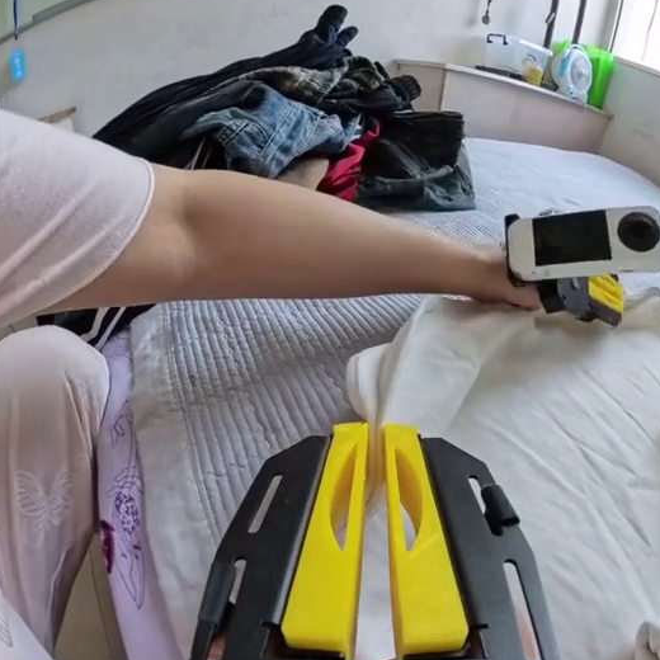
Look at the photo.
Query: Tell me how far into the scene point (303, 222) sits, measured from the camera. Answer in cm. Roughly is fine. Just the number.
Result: 23
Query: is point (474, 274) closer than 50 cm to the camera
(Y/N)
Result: Y
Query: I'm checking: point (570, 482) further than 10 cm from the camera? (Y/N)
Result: Y
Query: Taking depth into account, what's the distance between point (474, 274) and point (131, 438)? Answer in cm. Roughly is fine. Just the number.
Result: 30
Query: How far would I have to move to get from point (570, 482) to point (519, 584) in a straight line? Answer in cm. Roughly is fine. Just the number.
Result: 18
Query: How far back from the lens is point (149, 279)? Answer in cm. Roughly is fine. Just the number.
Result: 20
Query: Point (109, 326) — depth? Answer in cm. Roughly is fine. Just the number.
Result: 34
